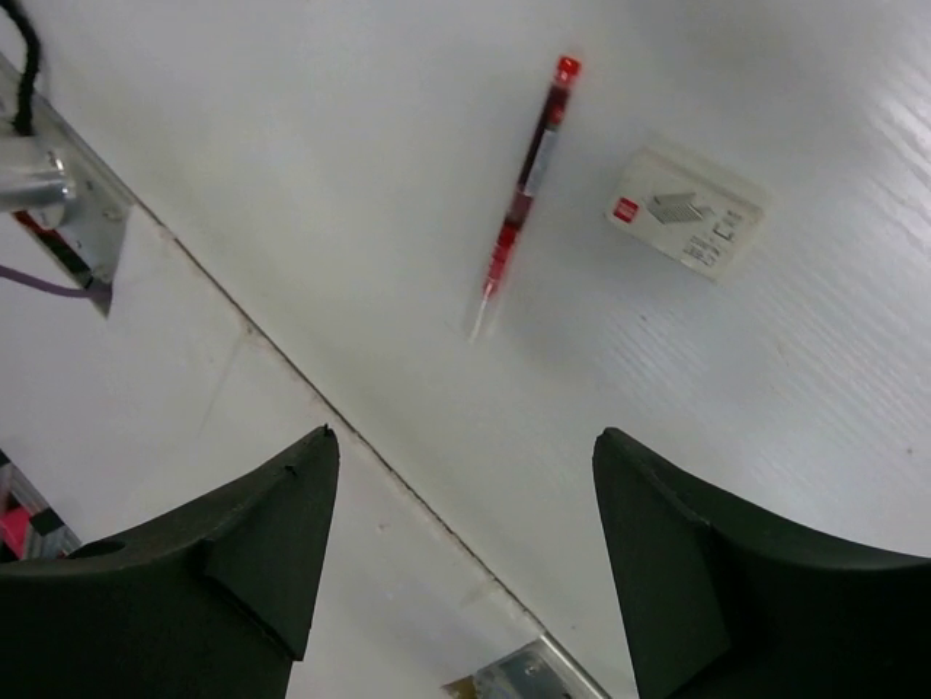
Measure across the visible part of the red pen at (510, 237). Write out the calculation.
True size ≈ 14.0 cm
Edges: (476, 337), (571, 59)
Apparent size = √((571 - 476)² + (337 - 59)²) = 294 px
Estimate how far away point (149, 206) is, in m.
0.404
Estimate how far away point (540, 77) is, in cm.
24.5
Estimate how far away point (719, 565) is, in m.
0.076
